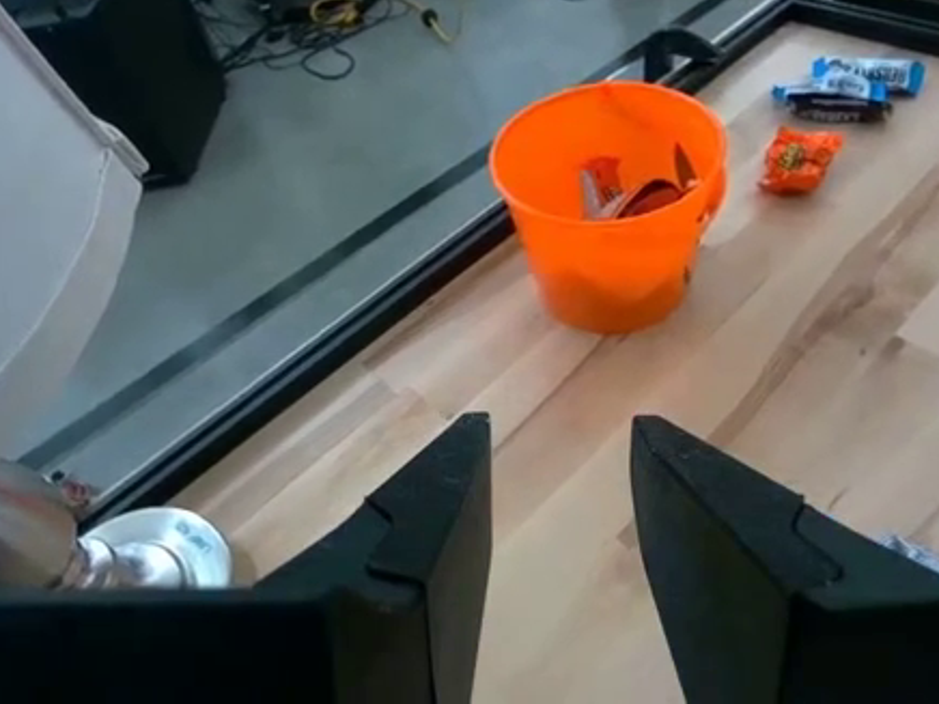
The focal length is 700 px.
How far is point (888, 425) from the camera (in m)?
0.40
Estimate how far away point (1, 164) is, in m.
0.17
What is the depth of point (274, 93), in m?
2.57
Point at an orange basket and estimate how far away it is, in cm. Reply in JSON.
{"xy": [610, 263], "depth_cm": 42.0}
